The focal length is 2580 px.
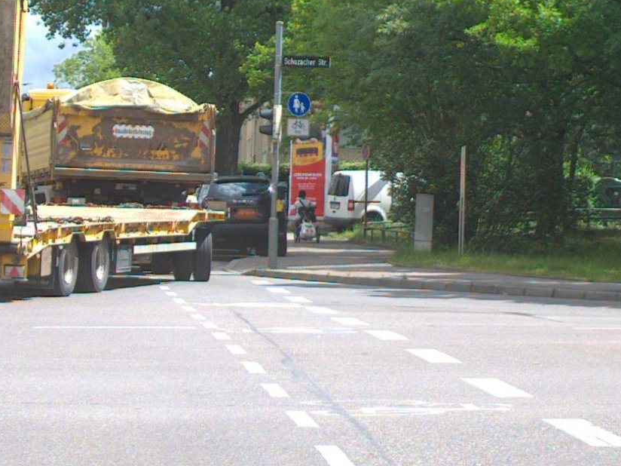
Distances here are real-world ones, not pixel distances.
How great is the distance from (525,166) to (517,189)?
98 cm

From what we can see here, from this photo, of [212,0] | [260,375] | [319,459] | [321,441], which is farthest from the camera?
[212,0]

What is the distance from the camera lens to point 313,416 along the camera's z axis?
1542cm

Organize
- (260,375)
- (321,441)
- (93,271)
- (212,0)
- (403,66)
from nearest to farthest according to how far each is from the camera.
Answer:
(321,441) < (260,375) < (93,271) < (403,66) < (212,0)

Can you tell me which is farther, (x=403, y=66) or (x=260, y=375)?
(x=403, y=66)

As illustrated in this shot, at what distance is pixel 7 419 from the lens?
14735mm

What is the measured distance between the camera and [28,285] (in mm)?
30507

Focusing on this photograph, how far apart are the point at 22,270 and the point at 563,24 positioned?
1438cm

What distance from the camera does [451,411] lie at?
1597 centimetres

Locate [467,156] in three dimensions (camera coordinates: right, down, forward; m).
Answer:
(2.90, -1.40, 47.83)

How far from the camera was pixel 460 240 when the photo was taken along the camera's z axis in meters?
47.8

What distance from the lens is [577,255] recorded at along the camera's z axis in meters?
43.5

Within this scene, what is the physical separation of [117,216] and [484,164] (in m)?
11.0

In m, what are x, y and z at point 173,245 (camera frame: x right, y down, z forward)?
(-1.83, 0.17, 34.54)

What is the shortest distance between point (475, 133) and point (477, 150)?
24.1 inches

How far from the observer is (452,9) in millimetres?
44748

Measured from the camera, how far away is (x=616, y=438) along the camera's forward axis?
46.5ft

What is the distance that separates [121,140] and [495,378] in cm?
2206

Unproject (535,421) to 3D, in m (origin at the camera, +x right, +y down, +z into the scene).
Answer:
(1.32, 1.09, 15.21)

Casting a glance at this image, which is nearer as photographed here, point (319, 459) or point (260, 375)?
point (319, 459)

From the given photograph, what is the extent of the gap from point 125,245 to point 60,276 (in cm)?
231

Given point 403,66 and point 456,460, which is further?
point 403,66

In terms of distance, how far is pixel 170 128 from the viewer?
40086mm
